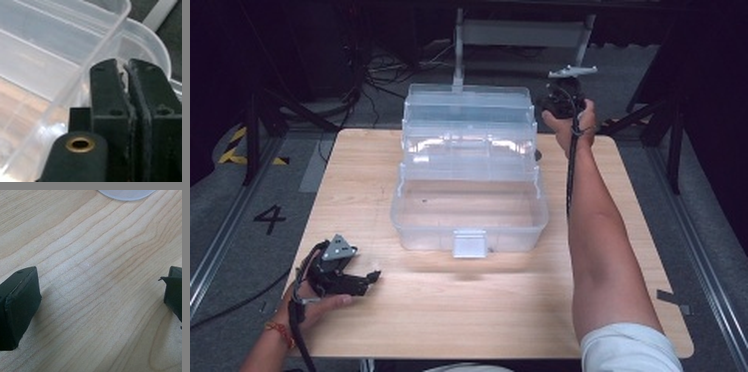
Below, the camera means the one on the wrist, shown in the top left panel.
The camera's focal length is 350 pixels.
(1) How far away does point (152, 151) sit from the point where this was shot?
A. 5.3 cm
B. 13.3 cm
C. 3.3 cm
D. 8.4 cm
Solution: D.
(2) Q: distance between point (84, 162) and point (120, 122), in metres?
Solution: 0.019 m
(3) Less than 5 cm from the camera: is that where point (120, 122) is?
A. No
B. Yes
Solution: A.
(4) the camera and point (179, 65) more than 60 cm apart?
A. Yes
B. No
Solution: A.
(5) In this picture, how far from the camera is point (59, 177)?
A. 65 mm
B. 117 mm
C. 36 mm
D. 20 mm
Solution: A.
